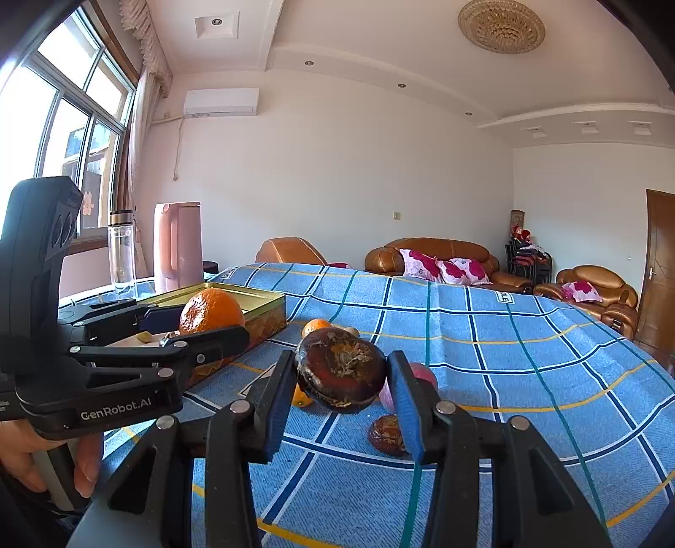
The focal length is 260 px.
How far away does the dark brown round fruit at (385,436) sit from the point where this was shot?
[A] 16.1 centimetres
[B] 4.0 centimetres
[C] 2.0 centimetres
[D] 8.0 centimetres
A
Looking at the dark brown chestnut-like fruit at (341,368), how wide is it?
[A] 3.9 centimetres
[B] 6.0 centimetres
A
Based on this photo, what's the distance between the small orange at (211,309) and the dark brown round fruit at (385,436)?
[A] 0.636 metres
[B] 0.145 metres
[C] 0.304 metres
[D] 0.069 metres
B
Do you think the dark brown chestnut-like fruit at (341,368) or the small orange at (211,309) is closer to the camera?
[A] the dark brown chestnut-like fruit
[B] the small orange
A
